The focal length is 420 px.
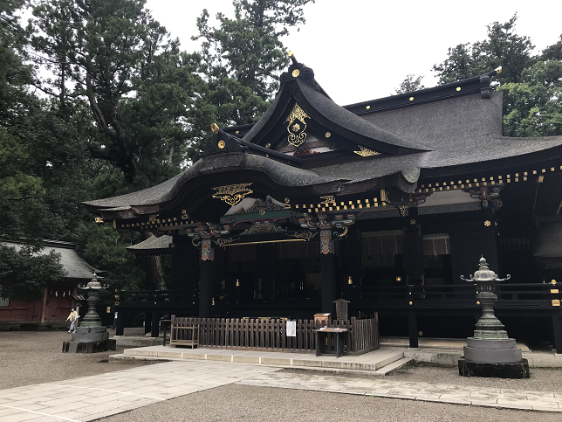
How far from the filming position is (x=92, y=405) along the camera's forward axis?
608 centimetres

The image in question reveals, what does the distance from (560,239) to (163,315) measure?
14764 millimetres

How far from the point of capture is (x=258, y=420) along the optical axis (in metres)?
5.47

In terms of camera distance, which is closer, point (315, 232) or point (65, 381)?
point (65, 381)

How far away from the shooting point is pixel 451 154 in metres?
12.7

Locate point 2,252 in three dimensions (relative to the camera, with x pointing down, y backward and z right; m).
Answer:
(2.29, -23.16, -15.54)

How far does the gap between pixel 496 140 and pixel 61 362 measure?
1428 cm

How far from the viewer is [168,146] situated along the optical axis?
32.9m

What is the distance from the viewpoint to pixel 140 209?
1276cm

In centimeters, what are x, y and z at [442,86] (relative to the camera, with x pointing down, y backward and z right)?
(-513, -1720, 670)

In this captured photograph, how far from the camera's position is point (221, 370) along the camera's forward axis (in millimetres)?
9087

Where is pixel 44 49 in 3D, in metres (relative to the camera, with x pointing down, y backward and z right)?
(-9.77, -25.14, -14.28)

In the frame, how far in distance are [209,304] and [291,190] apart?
15.5 ft

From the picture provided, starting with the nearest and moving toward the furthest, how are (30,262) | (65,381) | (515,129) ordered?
(65,381) → (30,262) → (515,129)

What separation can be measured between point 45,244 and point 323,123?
24470 mm

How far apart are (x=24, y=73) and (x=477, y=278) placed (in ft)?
73.8

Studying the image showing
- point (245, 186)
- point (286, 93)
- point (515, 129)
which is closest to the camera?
point (245, 186)

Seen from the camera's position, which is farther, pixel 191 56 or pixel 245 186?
pixel 191 56

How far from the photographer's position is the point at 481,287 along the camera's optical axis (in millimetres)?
9152

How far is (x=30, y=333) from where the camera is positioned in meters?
23.9

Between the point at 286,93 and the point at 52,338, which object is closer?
the point at 286,93

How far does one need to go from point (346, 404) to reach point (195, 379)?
3.22 m

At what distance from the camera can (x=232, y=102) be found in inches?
1469
